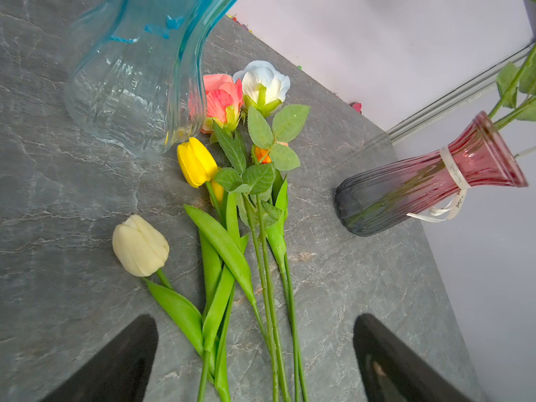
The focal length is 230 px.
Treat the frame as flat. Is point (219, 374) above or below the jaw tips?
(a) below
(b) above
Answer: (a) below
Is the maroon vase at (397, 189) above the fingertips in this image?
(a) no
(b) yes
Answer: (b) yes
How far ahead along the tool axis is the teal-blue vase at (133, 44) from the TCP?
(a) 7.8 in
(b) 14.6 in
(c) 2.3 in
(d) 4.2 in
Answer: (d) 4.2 in
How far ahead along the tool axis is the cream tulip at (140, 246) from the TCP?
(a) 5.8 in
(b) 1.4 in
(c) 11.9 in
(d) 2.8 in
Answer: (d) 2.8 in
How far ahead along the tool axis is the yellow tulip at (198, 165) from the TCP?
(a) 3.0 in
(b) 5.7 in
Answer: (b) 5.7 in
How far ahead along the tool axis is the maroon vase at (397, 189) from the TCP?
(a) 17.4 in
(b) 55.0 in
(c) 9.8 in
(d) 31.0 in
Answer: (c) 9.8 in
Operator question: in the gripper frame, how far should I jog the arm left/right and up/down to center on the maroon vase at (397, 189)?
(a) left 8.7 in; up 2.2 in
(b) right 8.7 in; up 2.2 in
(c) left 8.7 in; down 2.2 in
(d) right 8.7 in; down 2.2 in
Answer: (d) right 8.7 in; down 2.2 in
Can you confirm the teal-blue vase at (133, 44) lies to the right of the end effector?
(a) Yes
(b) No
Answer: (b) No
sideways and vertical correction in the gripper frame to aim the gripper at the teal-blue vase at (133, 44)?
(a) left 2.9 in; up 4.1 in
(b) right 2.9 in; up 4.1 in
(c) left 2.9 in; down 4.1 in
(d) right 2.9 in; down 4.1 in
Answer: (a) left 2.9 in; up 4.1 in
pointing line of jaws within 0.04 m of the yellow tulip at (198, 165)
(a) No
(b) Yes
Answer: (a) No
